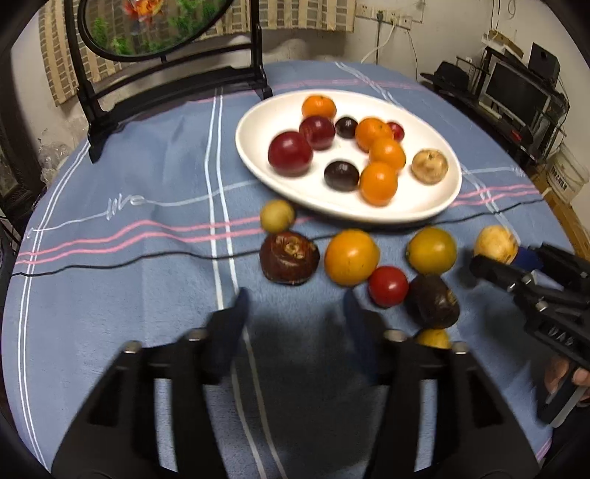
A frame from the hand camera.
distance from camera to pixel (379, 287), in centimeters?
13.7 cm
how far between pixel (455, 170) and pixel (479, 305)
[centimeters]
14.3 cm
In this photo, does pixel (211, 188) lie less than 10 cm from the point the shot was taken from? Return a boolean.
False
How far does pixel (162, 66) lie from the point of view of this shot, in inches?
10.4 in
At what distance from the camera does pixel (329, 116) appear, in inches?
10.2 in
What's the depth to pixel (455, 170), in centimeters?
19.4 cm
